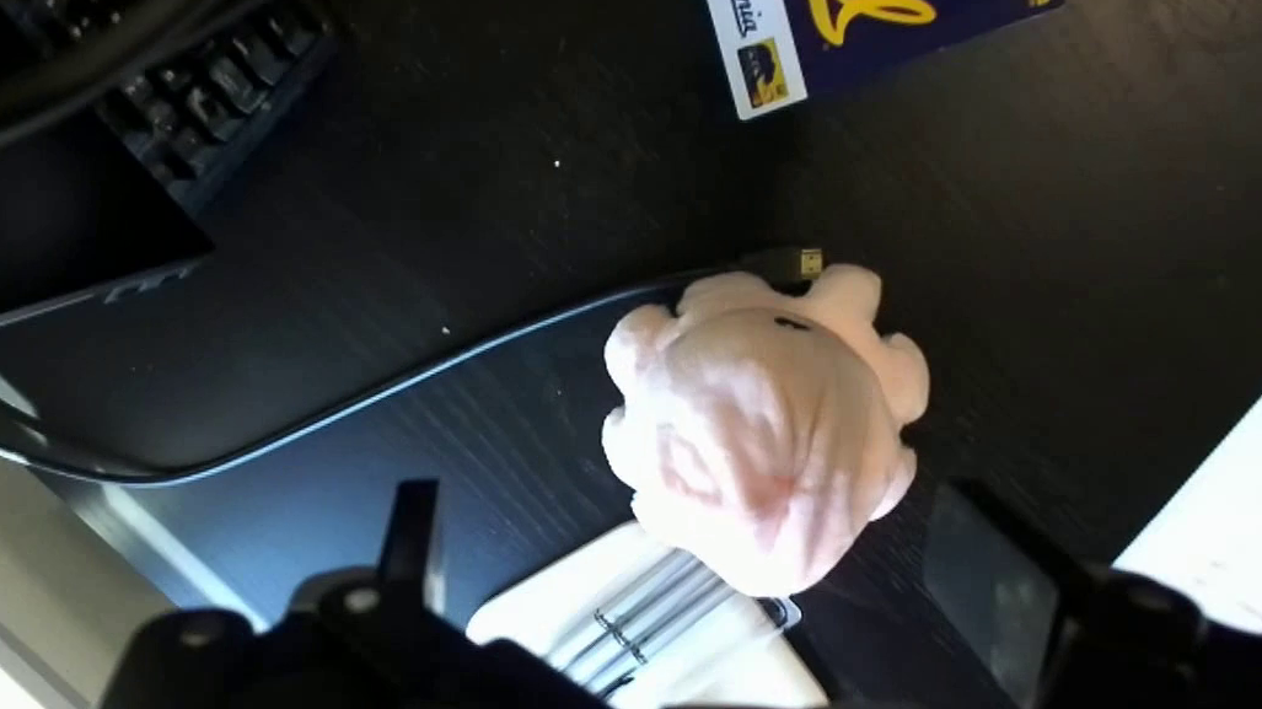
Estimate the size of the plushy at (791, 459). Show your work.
True size ~ 13.9 cm
Endpoints: (701, 280), (840, 557)
Size in pixels = sqrt((840 - 701)**2 + (557 - 280)**2) = 310 px
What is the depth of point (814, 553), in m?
0.350
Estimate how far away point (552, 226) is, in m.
0.458
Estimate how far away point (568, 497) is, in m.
0.512
